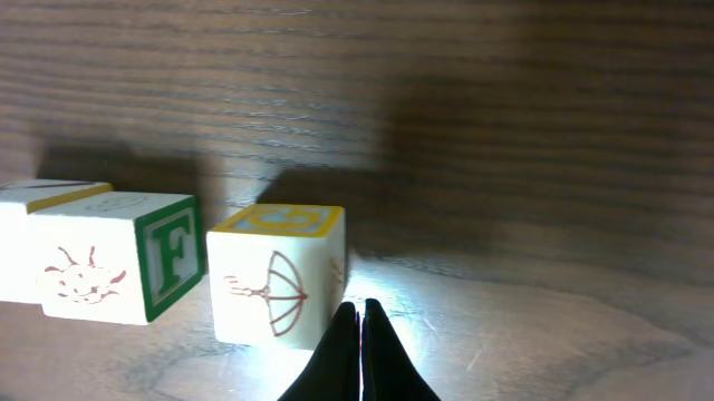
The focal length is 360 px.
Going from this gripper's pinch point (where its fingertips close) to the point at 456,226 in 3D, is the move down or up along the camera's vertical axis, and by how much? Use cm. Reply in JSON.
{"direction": "up", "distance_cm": 2.6}

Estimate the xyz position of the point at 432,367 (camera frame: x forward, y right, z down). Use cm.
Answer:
(12.0, 2.6, 5.6)

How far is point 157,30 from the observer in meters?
0.107

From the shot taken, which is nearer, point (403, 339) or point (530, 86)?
point (530, 86)

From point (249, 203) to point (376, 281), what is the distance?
48 mm

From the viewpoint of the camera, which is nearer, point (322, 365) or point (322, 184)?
point (322, 365)

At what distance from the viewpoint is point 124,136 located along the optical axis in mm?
116

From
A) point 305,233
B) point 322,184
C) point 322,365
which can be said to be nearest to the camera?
point 322,365

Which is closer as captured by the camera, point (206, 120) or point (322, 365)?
point (322, 365)

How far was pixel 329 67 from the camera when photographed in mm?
103

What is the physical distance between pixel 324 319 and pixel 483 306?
0.176 feet

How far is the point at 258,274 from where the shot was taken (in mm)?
88

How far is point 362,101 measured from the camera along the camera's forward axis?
0.343ft

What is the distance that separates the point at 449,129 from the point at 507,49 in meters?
0.026

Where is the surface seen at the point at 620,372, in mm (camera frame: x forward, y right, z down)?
(112, 84, 55)

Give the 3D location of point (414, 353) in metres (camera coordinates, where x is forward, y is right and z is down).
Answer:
(0.120, 0.020, 0.052)

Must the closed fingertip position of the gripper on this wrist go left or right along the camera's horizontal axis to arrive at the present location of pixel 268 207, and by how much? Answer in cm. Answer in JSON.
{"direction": "left", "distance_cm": 2.5}

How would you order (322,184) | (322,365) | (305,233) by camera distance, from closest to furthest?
(322,365) < (305,233) < (322,184)

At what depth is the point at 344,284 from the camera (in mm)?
115

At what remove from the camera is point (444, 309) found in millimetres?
115

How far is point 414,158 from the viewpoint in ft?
0.348

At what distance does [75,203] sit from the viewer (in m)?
0.103

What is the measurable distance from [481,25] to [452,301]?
3.19 inches

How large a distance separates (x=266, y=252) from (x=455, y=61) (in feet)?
0.234

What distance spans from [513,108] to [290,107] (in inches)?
2.50

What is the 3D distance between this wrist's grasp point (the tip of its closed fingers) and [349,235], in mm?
30

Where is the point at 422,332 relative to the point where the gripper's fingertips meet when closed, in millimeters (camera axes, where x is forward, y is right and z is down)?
(23, 23, 9)
